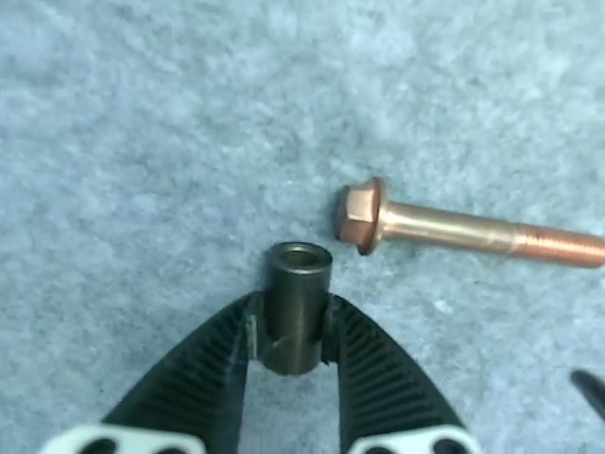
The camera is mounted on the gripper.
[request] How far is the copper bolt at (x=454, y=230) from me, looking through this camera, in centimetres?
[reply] approximately 11.0 centimetres
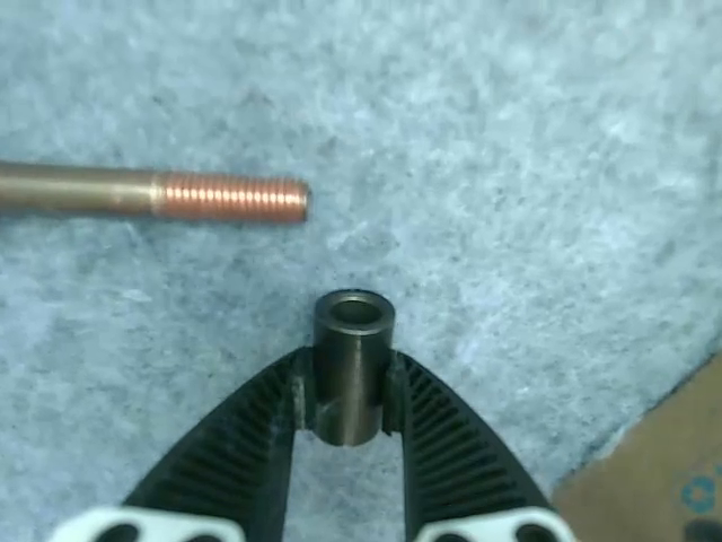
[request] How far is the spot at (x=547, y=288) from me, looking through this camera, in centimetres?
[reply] approximately 11.6 centimetres
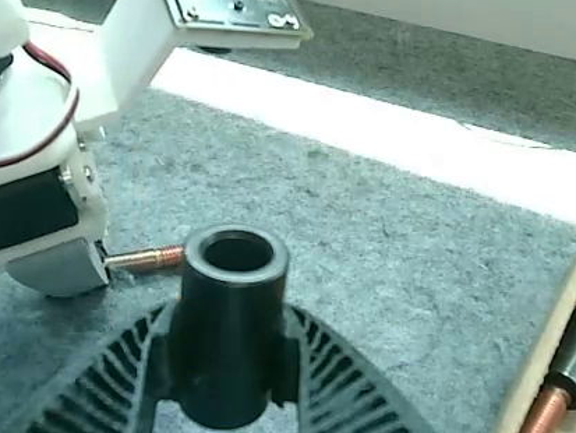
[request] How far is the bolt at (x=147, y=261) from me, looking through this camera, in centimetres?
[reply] approximately 26.4 centimetres
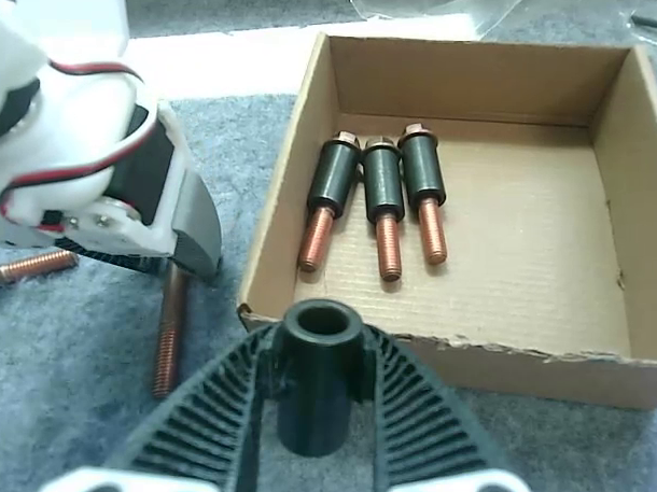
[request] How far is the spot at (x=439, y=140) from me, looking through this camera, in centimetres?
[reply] approximately 26.3 centimetres
